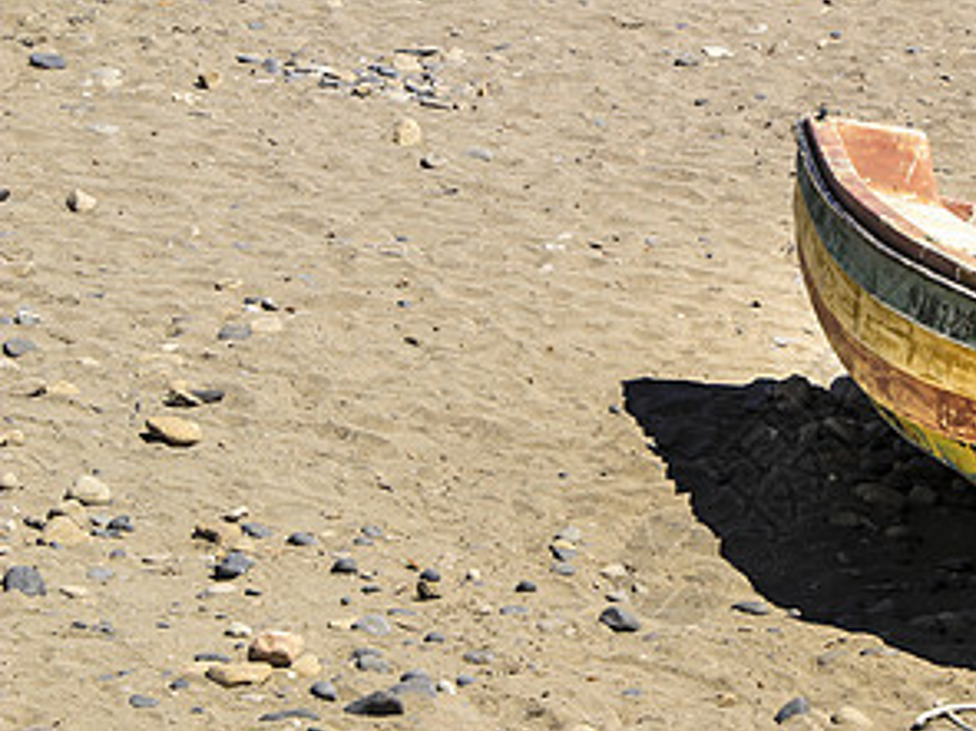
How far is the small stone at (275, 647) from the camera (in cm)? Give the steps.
Opposite edges: (246, 649), (304, 649)
Physical size ≈ 16.2 cm
Apparent size = 304 - 246 = 58 px
Focal length ≈ 3550 px
Depth = focal length × physical size / apparent size = 3550 × 16.2 / 58 = 991.6 cm
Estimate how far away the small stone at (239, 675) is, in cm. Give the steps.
Opposite edges: (204, 675), (273, 672)
Physical size ≈ 19.0 cm
Apparent size = √((273 - 204)² + (675 - 672)²) = 69 px
Depth = focal length × physical size / apparent size = 3550 × 19.0 / 69 = 977.5 cm
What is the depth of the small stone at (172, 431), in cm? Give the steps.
Opposite edges: (143, 426), (203, 436)
Physical size ≈ 21.2 cm
Apparent size = √((203 - 143)² + (436 - 426)²) = 61 px
Depth = focal length × physical size / apparent size = 3550 × 21.2 / 61 = 1233.8 cm
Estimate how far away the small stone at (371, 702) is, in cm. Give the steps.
Opposite edges: (347, 706), (404, 705)
Physical size ≈ 15.7 cm
Apparent size = √((404 - 347)² + (706 - 705)²) = 57 px
Depth = focal length × physical size / apparent size = 3550 × 15.7 / 57 = 977.8 cm
